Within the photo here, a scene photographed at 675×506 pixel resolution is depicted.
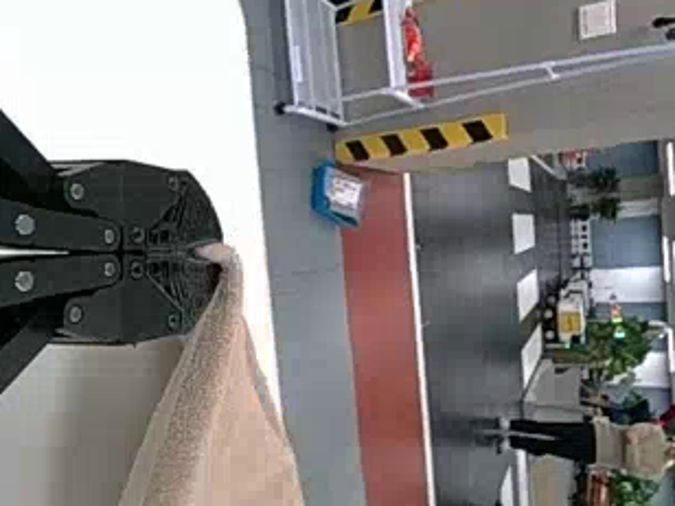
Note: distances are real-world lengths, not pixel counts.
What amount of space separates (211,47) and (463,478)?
3.997 metres

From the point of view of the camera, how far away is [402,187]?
2.977 metres

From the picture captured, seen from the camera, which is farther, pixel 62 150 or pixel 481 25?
pixel 481 25

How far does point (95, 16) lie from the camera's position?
1.306 feet

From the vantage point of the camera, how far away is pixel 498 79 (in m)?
1.781

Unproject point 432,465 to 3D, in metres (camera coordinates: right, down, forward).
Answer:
(0.651, 1.448, 3.178)

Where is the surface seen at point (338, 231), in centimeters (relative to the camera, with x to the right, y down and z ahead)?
(1.0, -10.4, 226.4)

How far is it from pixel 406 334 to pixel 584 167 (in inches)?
489.71

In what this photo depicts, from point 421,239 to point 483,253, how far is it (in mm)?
1733

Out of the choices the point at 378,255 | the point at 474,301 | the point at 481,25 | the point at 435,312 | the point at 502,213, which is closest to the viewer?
the point at 481,25

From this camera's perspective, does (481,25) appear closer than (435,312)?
Yes

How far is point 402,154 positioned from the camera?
2.136m

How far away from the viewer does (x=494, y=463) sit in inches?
180.85

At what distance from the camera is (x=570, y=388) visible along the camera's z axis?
880.3 cm

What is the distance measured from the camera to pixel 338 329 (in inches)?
87.13

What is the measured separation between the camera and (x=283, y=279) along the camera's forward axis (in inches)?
73.89

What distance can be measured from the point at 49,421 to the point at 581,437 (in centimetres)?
507.4

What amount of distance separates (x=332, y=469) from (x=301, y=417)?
1.178 feet

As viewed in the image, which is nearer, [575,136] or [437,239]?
[575,136]

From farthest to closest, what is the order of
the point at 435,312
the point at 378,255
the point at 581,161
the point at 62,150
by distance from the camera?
the point at 581,161, the point at 435,312, the point at 378,255, the point at 62,150

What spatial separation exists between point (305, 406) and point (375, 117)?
1264mm

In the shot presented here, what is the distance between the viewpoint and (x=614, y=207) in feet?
41.980

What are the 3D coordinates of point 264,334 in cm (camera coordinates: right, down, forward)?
(-7.9, 8.9, 53.1)
